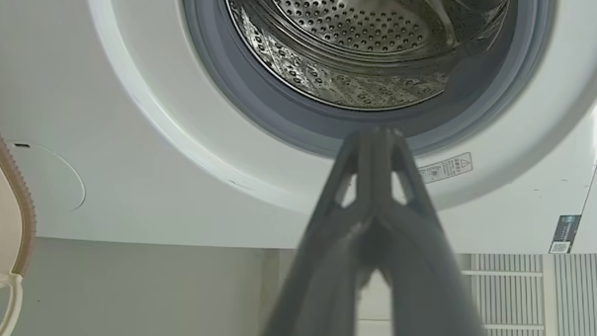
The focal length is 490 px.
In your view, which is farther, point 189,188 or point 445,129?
point 189,188

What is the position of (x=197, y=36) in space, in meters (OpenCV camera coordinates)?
(-0.099, -0.130, 0.489)

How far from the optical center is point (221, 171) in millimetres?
588

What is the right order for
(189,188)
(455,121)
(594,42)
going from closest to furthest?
(594,42) < (455,121) < (189,188)

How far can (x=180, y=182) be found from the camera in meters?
0.60

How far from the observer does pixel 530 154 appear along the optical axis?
1.636 feet

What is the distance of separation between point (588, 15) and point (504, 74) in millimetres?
95

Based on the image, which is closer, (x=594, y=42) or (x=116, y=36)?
(x=594, y=42)

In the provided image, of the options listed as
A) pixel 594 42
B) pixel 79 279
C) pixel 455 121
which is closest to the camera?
pixel 594 42

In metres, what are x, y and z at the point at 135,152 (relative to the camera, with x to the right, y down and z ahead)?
(-0.180, -0.019, 0.585)

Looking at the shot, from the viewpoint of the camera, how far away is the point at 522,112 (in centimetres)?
47.4

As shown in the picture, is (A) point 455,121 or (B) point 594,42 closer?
(B) point 594,42

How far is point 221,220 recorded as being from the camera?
2.077 ft

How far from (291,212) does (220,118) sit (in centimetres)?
14.1

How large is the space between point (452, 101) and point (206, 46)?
0.853 ft

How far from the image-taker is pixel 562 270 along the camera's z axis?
1.77 metres

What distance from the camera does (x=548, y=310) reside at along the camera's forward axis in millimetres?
1777

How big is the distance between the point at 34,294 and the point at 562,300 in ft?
5.66

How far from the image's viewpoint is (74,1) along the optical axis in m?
0.47

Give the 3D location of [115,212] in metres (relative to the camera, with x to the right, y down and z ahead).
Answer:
(-0.225, 0.053, 0.659)

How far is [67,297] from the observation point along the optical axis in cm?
85.9

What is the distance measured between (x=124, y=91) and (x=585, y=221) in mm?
536

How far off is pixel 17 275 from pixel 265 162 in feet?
0.86
